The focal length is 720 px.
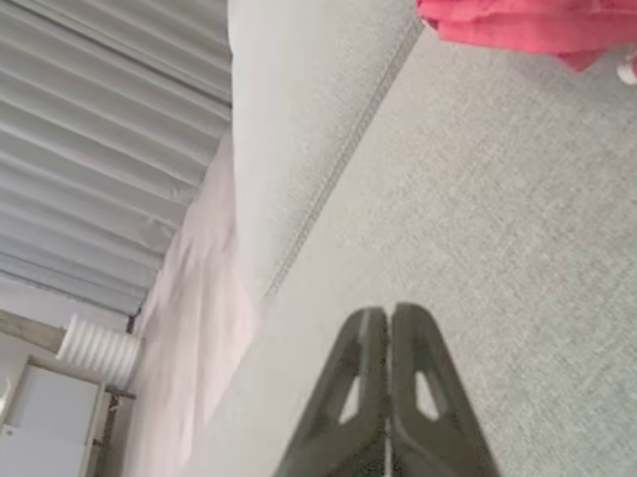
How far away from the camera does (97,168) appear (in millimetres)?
4052

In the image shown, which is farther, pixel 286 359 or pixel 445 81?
pixel 286 359

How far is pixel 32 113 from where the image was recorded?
3.874 metres

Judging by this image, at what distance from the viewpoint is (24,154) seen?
3.976 meters

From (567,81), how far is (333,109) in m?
0.414

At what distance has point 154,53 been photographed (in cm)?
378.8

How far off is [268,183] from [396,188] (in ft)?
1.309

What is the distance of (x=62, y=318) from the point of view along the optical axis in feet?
13.547

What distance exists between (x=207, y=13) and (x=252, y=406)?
356.1cm

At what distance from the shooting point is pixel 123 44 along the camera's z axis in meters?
3.758

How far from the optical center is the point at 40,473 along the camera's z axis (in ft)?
8.968

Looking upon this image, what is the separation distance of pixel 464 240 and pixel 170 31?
3.726 m

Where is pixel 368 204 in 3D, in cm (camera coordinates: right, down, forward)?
(2.5, -1.7, 36.2)

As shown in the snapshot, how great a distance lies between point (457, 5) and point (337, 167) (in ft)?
1.381

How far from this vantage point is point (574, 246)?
20.2cm

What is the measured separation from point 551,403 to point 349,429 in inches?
4.94

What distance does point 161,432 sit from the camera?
2.527 meters

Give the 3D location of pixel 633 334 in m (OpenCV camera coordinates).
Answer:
(0.078, 0.024, 0.171)

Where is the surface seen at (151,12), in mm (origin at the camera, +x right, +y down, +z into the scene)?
(-815, -1113, 3695)
